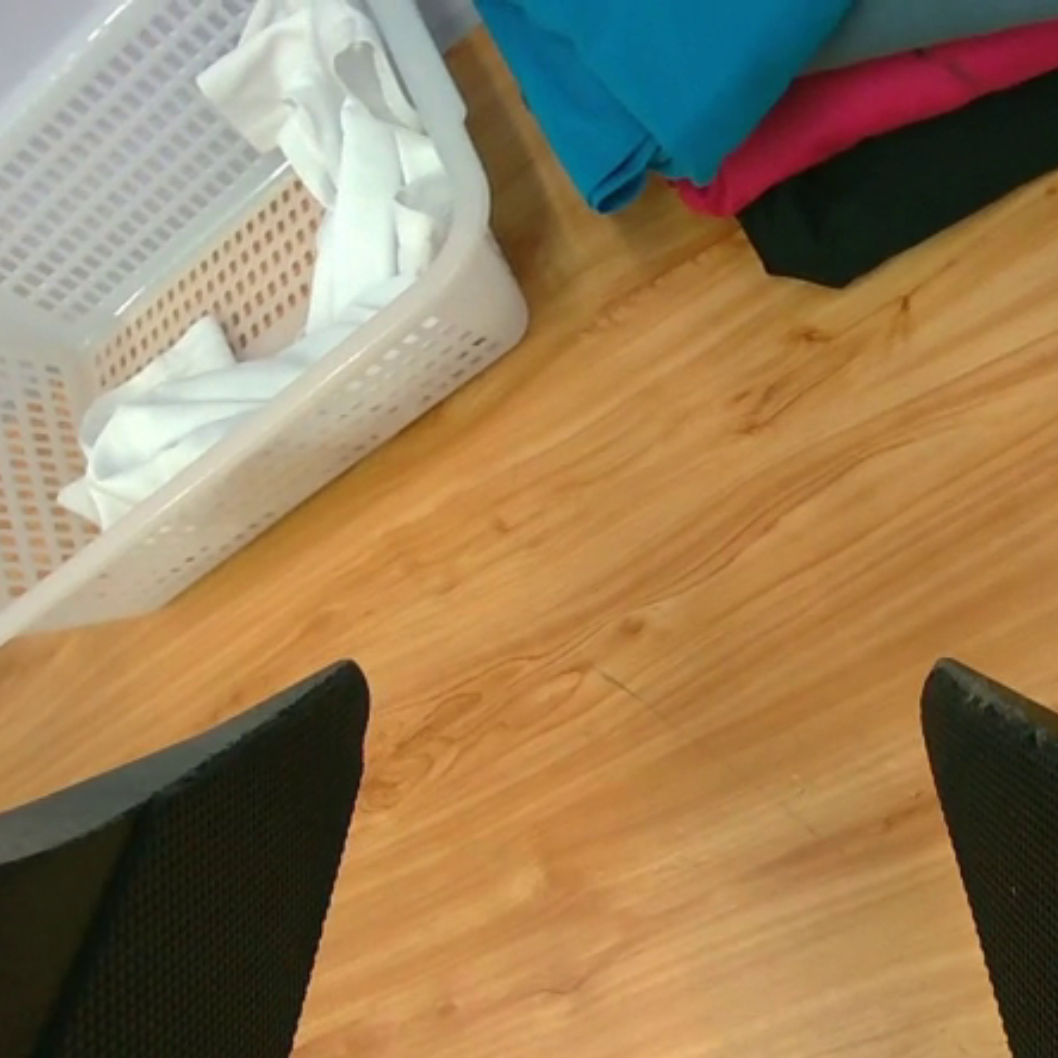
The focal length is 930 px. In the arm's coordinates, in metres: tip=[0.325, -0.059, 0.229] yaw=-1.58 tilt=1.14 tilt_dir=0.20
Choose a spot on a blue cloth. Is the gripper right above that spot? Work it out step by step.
Blue cloth: pixel (635, 84)
Going straight down, the gripper lands at: (892, 741)
Gap right in the picture ~ -0.043 m
Gap up in the picture ~ 0.195 m
Picture right, in the arm's axes = (cos(yaw), sin(yaw)) = (cos(-1.58), sin(-1.58)) = (-0.009, -1.000)
Picture up, in the arm's axes = (-sin(yaw), cos(yaw)) = (1.000, -0.009)
Move = gap right * picture right + gap up * picture up = -0.043 * (-0.009, -1.000) + 0.195 * (1.000, -0.009) = (0.195, 0.041) m
New position = tip + move = (0.325, -0.059) + (0.195, 0.041) = (0.520, -0.018) m
Length of the move = sqrt(0.195**2 + 0.041**2) = 0.199 m
Lined up (within 0.02 m)? 0.199 >= 0.02, so no
